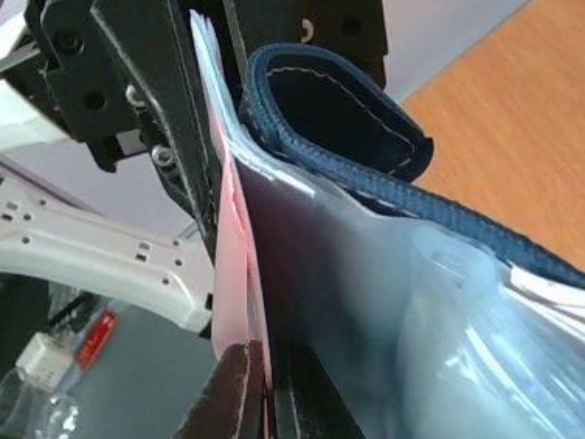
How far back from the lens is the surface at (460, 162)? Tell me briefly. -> Depth: 599 mm.
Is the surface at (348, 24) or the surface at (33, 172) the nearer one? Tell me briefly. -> The surface at (348, 24) is closer to the camera.
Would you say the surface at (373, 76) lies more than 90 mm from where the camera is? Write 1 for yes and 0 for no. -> 1
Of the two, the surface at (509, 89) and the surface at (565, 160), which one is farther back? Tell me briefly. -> The surface at (509, 89) is deeper.
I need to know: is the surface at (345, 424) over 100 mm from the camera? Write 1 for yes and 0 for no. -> 0
